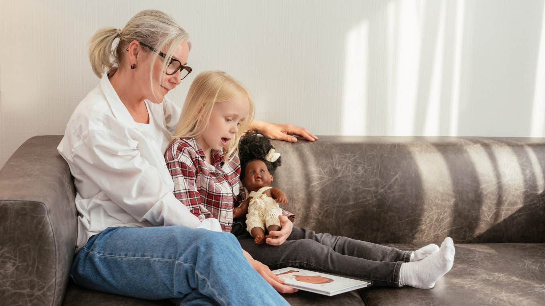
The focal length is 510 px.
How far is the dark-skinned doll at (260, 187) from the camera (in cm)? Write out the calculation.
Edges: (265, 137), (257, 244)
True size ≈ 37.5 cm
Size in pixels = √((265 - 257)² + (244 - 137)²) = 107 px
Depth = focal length · true size / size in pixels = 510 · 37.5 / 107 = 178.7 cm
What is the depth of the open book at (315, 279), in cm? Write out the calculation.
Edges: (272, 270), (364, 287)
True size ≈ 26.1 cm
Size in pixels = √((364 - 272)² + (287 - 270)²) = 94 px
Depth = focal length · true size / size in pixels = 510 · 26.1 / 94 = 141.6 cm
